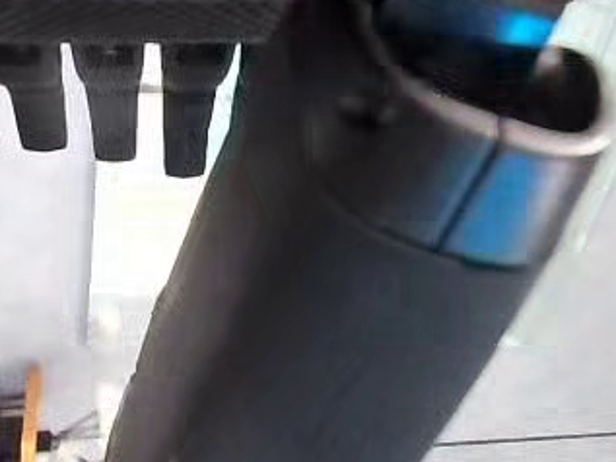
The spot at pixel 251,65 is how far from the camera? Tell me briefly.
Answer: The spot at pixel 251,65 sits 6.3 centimetres from the camera.
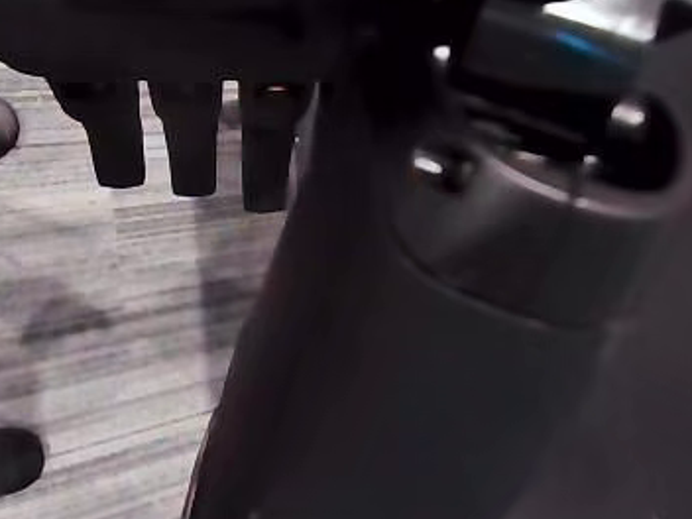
The spot at pixel 18,433 is how far from the camera? Tell me briefly.
Answer: The spot at pixel 18,433 sits 60.6 centimetres from the camera.
